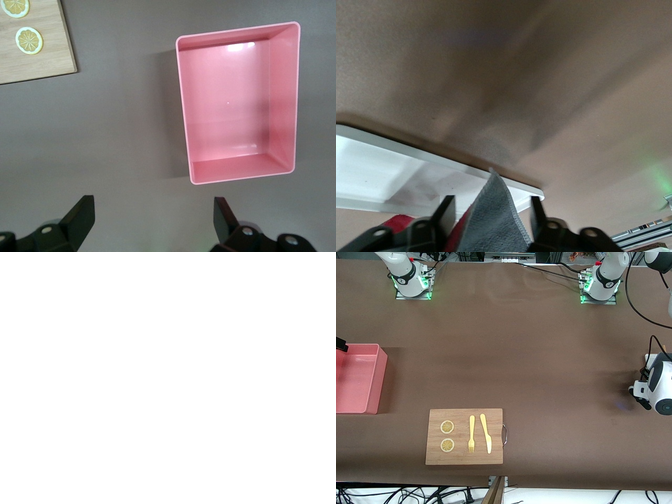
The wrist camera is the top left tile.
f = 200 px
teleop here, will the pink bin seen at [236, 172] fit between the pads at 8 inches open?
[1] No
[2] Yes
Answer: 1
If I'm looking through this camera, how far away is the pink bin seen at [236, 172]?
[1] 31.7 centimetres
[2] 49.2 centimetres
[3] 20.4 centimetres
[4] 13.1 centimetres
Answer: 2
